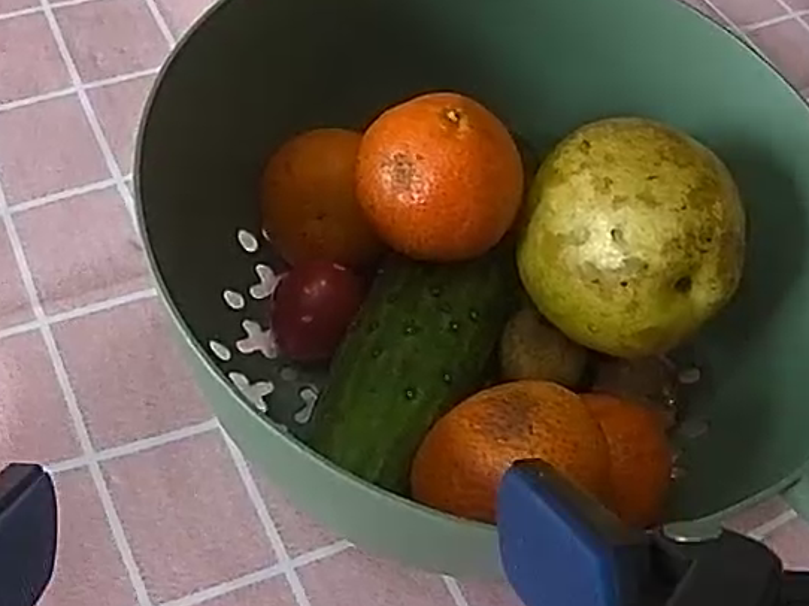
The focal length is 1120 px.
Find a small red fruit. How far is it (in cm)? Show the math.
Pixel: (317, 306)
Edges: (291, 359), (332, 263)
Size in pixels = √((332 − 291)² + (359 − 263)²) = 104 px
Actual size ≈ 3.0 cm
Distance = focal length × actual size ÷ size in pixels = 1120 × 3.0 ÷ 104 = 32.3 cm
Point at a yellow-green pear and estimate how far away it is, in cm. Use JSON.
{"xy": [630, 239], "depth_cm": 27.0}
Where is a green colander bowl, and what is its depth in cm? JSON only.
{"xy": [570, 15], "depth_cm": 34.3}
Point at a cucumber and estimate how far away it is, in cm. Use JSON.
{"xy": [414, 366], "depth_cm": 28.0}
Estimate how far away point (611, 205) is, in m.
0.274
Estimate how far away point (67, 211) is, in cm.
35.7
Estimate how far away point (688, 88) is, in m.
0.331
